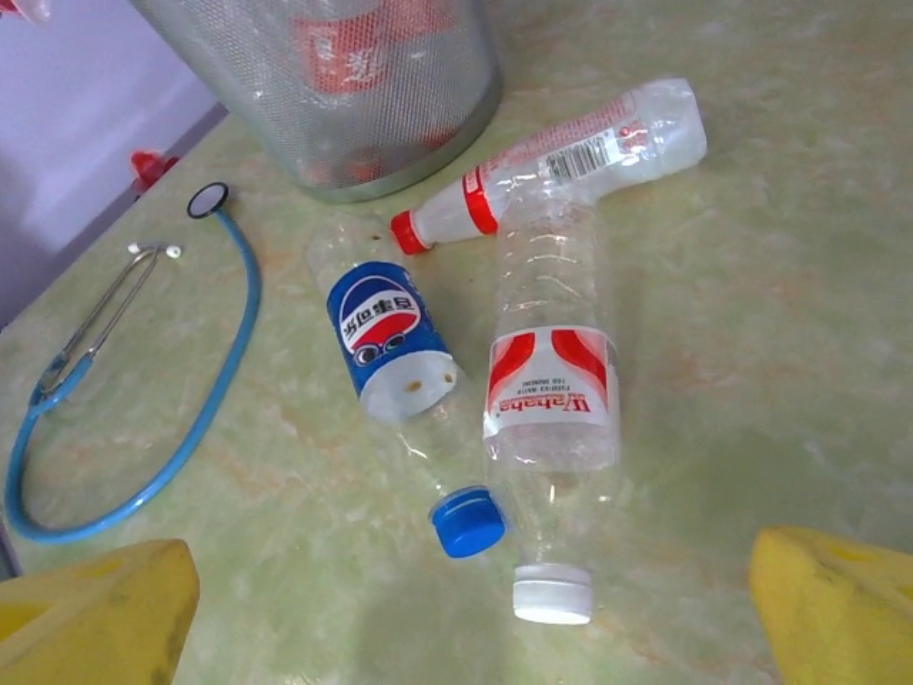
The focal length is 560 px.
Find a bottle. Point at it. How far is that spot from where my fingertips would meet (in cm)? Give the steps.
Where the fingertips would meet: pixel (470, 561), depth ≈ 9.3 cm
Bottle: pixel (549, 427), depth ≈ 23.4 cm
Forward = object depth - fingertip depth = 23.4 - 9.3 = 14.1 cm
Right of the fingertips ≈ 3.6 cm
Down from the fingertips ≈ -0.1 cm
Straight-line distance = √(forward² + right² + down²) = √(14.1² + 3.6² + (-0.1)²) = 14.6 cm
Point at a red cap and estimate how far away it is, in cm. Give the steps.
Position in the image: (401, 224)
Edges: (397, 214), (417, 252)
Span in pixels = √((417 - 397)² + (252 - 214)²) = 43 px
Real span ≈ 2.9 cm
Depth = focal length × real span / span in pixels = 560 × 2.9 / 43 = 37.8 cm
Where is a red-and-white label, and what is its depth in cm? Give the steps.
Position in the image: (549, 371)
Edges: (488, 384), (616, 372)
Span in pixels = √((616 - 488)² + (384 - 372)²) = 129 px
Real span ≈ 5.8 cm
Depth = focal length × real span / span in pixels = 560 × 5.8 / 129 = 25.2 cm
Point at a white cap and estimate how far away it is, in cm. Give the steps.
Position in the image: (552, 592)
Edges: (514, 594), (592, 594)
Span in pixels = 592 - 514 = 78 px
Real span ≈ 3.1 cm
Depth = focal length × real span / span in pixels = 560 × 3.1 / 78 = 22.3 cm
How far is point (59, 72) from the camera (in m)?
0.583
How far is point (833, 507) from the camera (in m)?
0.236
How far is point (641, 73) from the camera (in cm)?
42.4
